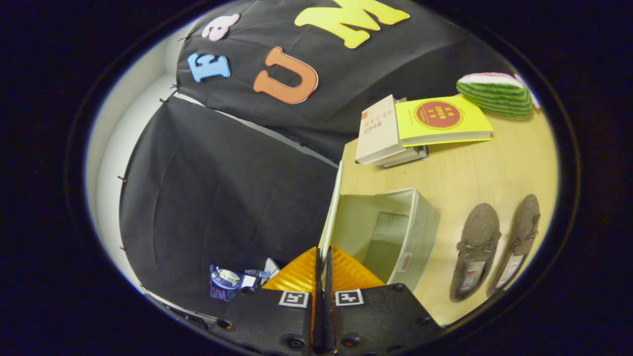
Along the camera's viewing axis, the surface at <301, 148> is 110.7 cm out.
The range from the camera to the surface at <251, 171> is 98.0 cm.
The segment joining the surface at <301, 148> and the surface at <383, 289> has a length of 111.7 cm.
Between the surface at <456, 193> and the surface at <383, 289>, the more distant from the lens is the surface at <456, 193>.
In camera coordinates, the surface at <265, 146> has a depth of 99.8 cm.
Looking through the camera, the surface at <269, 264> is about 96.0 cm away.
The z-distance from the camera to the surface at <404, 76> is 43.8 cm.
